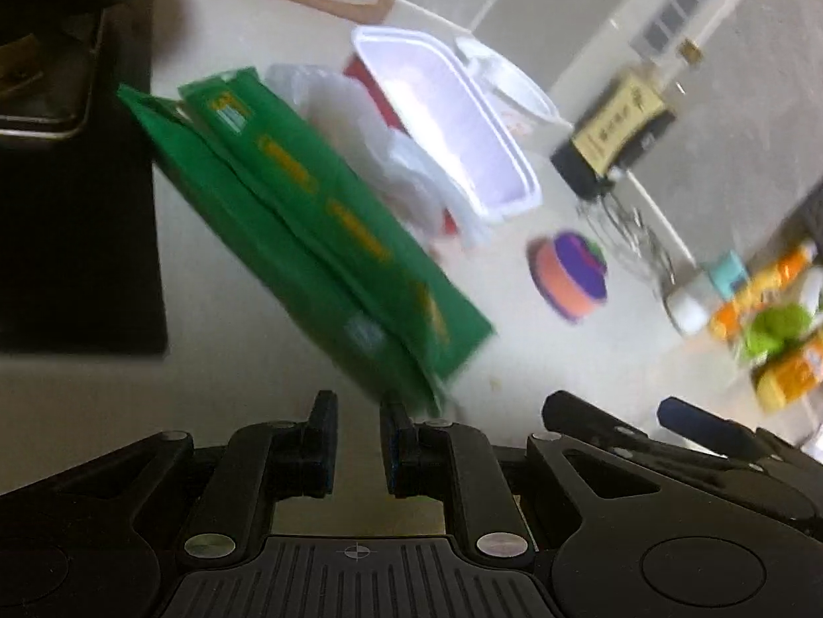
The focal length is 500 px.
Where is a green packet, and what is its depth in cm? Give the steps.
Location: (270, 186)
Opposite edges: (254, 272), (358, 178)
Span in pixels = √((358 - 254)² + (272 - 178)²) = 140 px
Real span ≈ 7.6 cm
Distance from the camera = focal length · real span / span in pixels = 500 · 7.6 / 140 = 27.1 cm
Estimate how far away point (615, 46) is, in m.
0.523
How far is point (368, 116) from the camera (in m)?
0.267
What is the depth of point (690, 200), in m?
0.579
